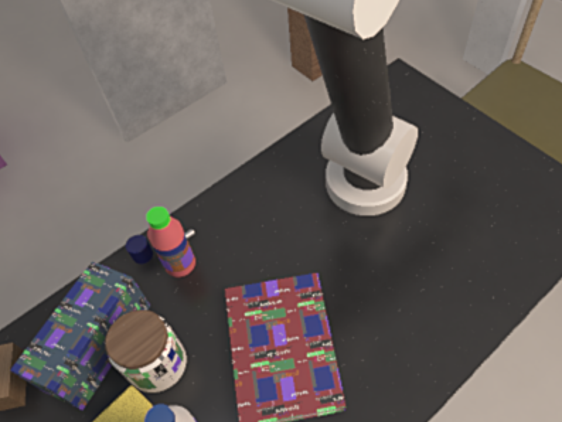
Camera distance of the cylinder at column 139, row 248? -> Around 84.8 cm.
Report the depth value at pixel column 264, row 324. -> Around 77.9 cm.
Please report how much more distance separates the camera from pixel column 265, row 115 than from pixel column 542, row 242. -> Around 139.8 cm.
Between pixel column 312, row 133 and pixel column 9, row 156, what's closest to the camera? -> Pixel column 312, row 133.
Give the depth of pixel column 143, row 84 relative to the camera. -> Around 207.4 cm.
